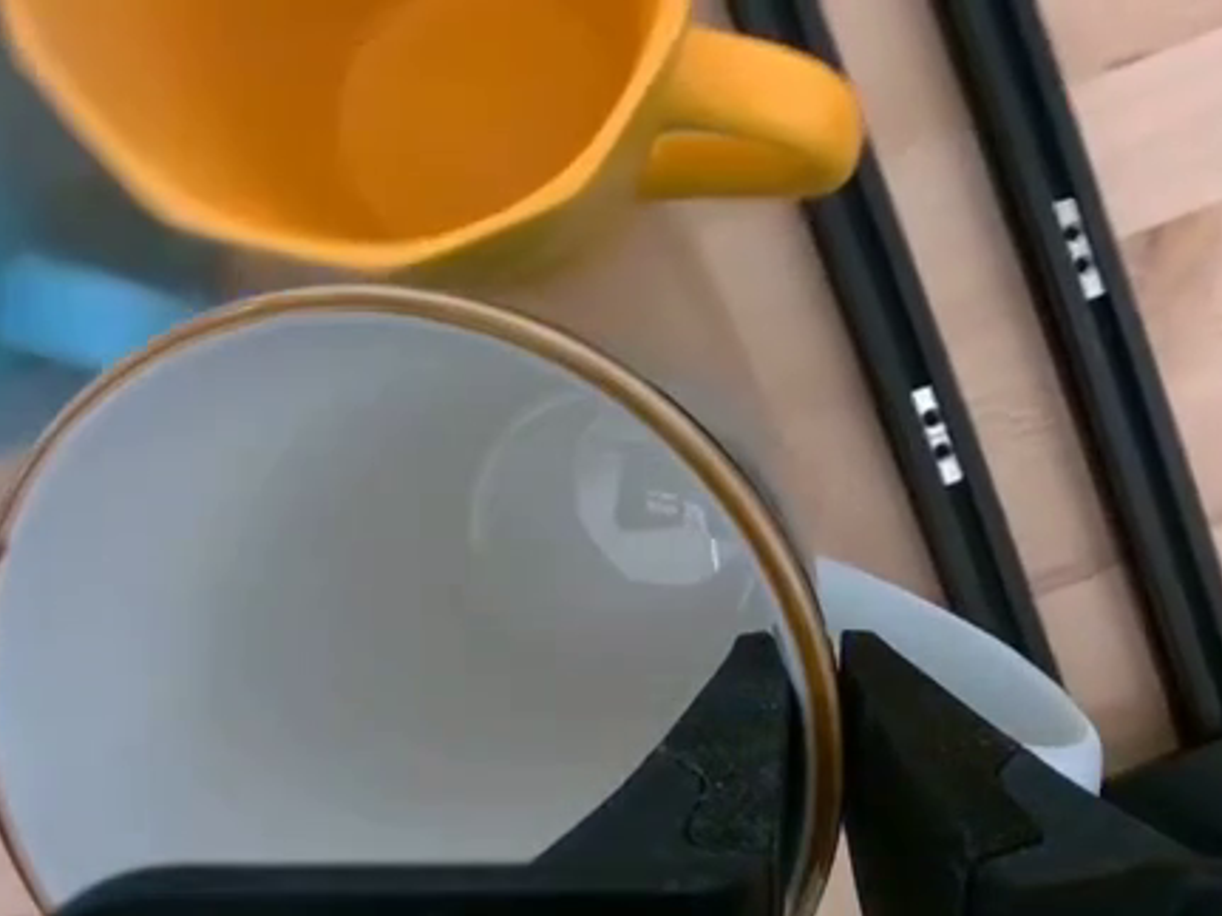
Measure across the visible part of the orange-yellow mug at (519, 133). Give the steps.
Real size: about 10.8 cm
Opposite edges: (75, 133), (860, 133)
Size in the image = 860 - 75 = 785 px
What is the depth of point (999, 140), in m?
0.251
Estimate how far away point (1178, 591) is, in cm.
26.2
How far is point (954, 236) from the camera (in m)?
0.263
